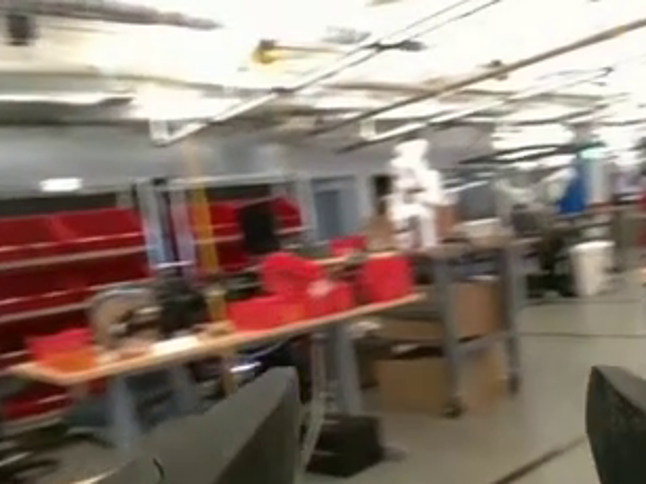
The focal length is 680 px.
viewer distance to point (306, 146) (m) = 5.32
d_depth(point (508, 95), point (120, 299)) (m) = 2.41
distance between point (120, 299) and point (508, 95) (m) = 3.51
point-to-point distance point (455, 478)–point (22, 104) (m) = 3.52
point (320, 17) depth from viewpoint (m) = 4.99
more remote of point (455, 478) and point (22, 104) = point (22, 104)
